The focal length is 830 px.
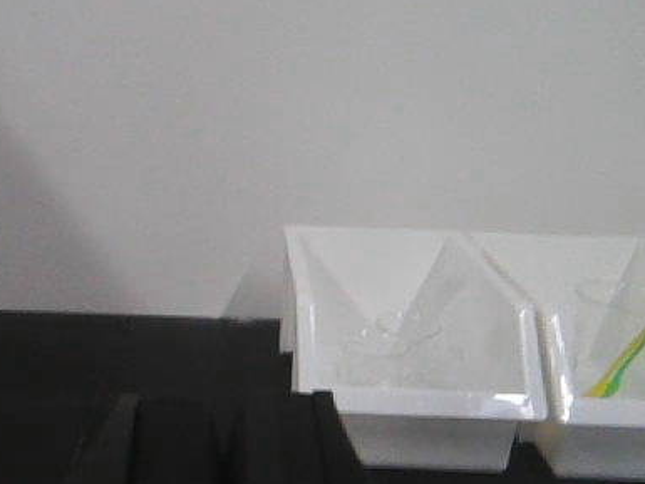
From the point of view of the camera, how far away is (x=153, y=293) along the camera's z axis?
0.786m

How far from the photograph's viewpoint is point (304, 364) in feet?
1.712

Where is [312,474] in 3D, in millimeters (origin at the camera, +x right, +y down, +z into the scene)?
(-1, 26, 94)

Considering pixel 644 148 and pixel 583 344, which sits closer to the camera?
pixel 583 344

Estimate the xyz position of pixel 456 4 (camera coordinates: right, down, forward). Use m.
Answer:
(0.114, -0.205, 0.736)

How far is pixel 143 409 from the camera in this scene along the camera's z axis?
0.353 feet

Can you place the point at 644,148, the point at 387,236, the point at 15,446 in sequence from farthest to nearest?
the point at 644,148 → the point at 387,236 → the point at 15,446

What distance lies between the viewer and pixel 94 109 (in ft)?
2.406

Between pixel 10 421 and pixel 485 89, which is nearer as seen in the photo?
pixel 10 421

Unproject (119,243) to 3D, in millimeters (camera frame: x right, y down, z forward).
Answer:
(-193, 2, 769)

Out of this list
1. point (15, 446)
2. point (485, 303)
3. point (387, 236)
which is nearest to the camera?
point (15, 446)

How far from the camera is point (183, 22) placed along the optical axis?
719mm

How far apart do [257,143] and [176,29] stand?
0.407 feet

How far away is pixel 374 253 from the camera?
0.728 m

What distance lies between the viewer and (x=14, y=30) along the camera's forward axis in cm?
70.9

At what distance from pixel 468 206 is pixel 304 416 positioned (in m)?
0.696

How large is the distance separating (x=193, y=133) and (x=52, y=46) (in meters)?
0.147

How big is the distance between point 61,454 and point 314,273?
0.845ft

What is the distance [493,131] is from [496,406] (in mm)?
320

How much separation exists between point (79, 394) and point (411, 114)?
37.9 centimetres

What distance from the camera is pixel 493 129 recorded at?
769mm

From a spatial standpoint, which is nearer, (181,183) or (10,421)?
(10,421)

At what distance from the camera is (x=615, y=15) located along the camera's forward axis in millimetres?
750
